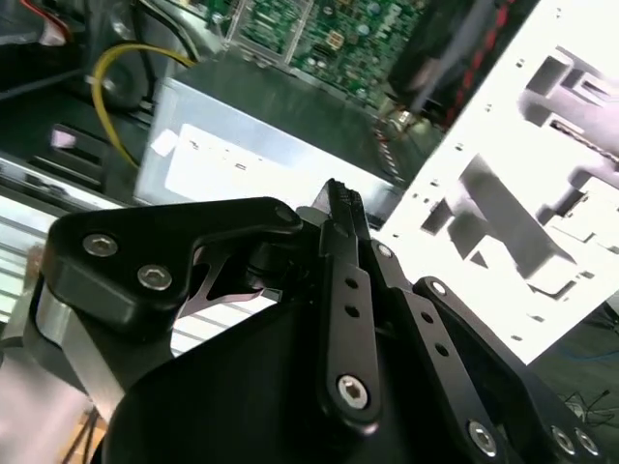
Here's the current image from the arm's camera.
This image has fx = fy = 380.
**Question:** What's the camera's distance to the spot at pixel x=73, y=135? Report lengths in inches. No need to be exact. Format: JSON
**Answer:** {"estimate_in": 9}

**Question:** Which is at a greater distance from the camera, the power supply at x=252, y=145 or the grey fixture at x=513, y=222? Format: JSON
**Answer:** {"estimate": "grey fixture"}

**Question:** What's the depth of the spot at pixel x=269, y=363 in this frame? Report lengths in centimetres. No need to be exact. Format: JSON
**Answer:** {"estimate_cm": 7}

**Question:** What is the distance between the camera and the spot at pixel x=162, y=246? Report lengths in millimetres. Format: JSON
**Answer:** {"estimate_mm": 83}

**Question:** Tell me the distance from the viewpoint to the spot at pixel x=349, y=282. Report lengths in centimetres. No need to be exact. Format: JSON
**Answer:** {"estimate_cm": 10}

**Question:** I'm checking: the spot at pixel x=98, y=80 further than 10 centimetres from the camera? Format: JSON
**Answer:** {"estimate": true}

